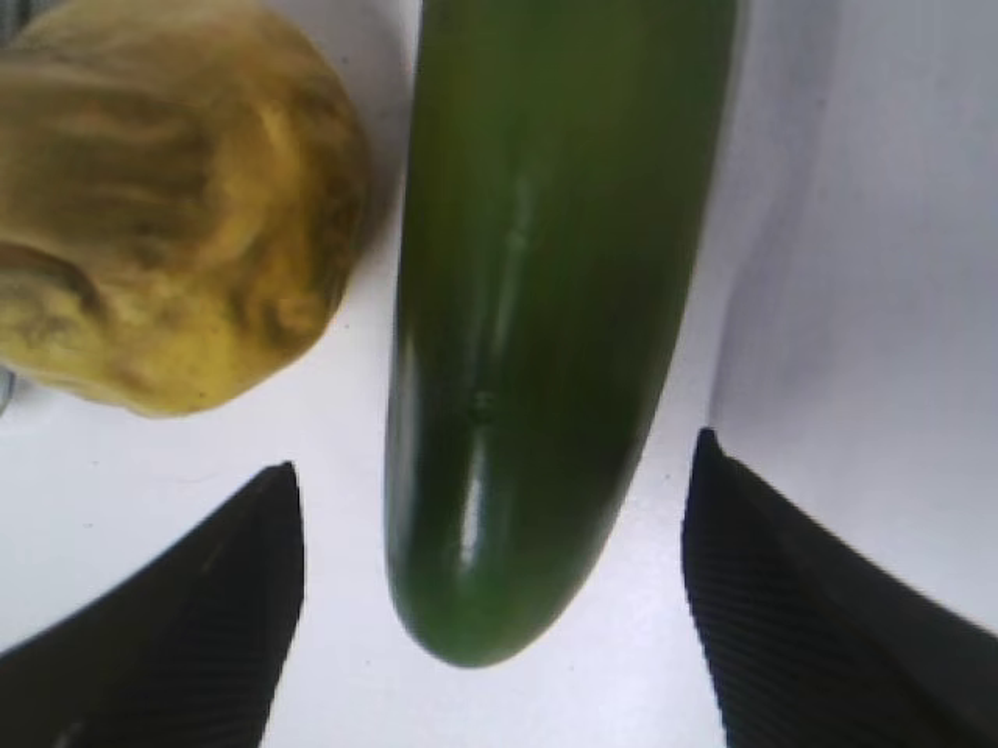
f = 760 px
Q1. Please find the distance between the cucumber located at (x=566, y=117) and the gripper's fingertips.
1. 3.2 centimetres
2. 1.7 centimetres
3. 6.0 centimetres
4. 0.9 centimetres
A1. 3. 6.0 centimetres

